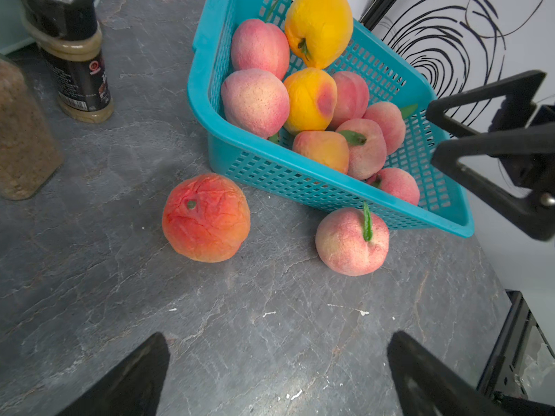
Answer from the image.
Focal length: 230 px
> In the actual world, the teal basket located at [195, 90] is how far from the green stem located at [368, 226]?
19.9 centimeters or so.
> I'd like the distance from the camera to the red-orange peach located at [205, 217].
Approximately 17.2 centimeters.
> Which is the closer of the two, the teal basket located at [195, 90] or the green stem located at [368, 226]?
The teal basket.
